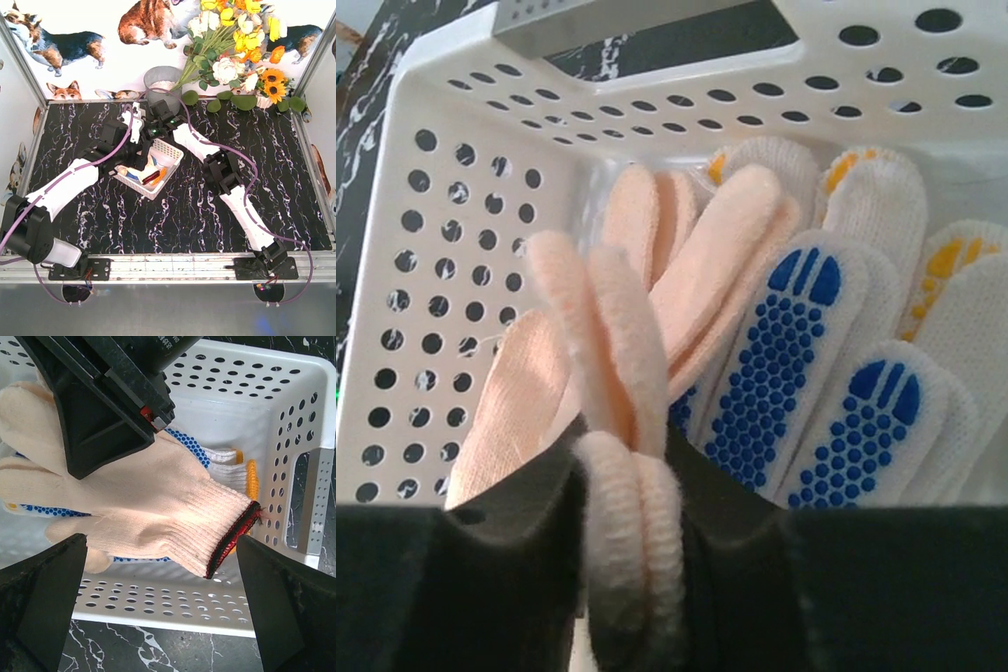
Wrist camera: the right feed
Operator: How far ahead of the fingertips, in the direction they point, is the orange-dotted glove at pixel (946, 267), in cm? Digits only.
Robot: 1.7
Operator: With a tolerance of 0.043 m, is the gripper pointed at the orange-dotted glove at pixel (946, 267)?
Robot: no
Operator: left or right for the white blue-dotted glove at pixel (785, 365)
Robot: right
